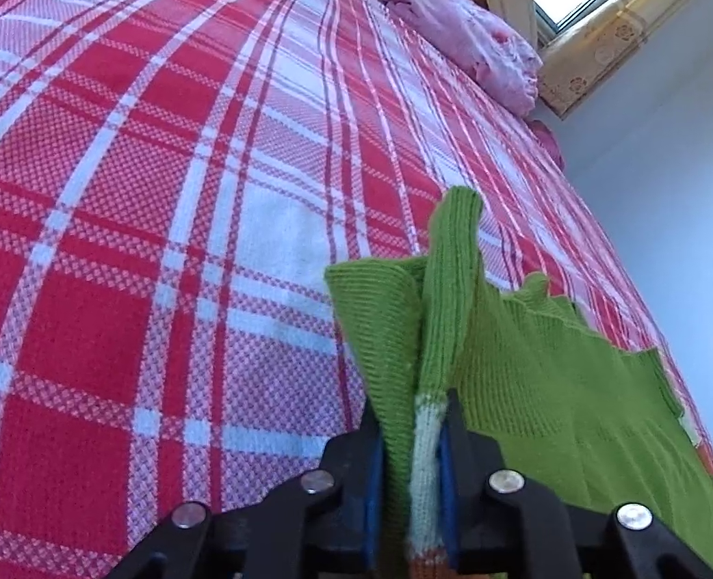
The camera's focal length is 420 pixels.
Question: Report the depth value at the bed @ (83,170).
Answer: About 0.117 metres

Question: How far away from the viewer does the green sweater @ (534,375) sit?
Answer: About 0.164 metres

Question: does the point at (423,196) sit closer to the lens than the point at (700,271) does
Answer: Yes

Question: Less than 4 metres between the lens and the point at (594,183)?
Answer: Yes

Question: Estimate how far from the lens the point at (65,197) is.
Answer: About 0.108 metres

